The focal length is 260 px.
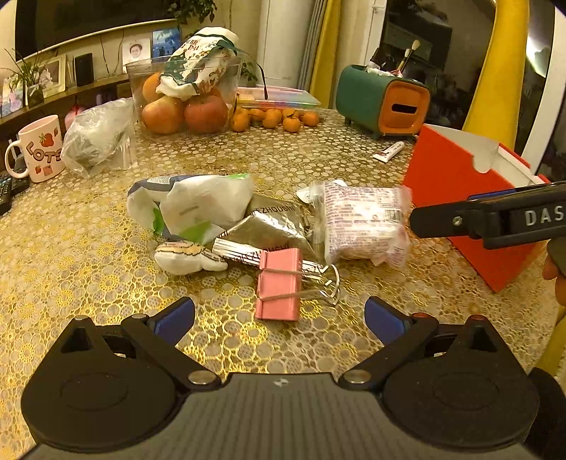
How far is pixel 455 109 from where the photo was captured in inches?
81.99

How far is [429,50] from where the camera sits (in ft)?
5.029

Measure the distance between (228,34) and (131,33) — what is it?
1.487 meters

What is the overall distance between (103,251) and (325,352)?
22.4 cm

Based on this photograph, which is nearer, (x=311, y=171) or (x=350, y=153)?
(x=311, y=171)

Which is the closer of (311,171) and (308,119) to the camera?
(311,171)

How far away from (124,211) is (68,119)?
4.767 ft

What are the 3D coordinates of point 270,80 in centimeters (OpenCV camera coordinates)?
(-6.0, -100.6, 150.9)

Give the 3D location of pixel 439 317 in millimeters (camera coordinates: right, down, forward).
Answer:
(145, 75, 203)

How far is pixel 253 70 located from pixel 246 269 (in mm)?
1721

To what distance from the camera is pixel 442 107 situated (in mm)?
2044

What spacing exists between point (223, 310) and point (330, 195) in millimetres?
132

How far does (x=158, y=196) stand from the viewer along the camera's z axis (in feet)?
0.603

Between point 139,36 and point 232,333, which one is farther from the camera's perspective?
point 139,36

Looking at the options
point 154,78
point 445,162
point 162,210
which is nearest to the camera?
point 162,210

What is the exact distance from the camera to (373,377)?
0.059m

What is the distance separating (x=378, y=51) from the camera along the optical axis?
1247mm

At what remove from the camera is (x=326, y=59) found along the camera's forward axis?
1.336m

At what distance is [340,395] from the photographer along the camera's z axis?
0.173ft

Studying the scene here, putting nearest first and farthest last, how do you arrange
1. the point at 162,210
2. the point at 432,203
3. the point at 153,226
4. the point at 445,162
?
1. the point at 162,210
2. the point at 153,226
3. the point at 445,162
4. the point at 432,203

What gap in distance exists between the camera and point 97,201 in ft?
0.918

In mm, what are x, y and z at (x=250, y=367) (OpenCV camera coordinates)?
(-20, 89, 163)

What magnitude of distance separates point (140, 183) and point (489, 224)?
0.237 m
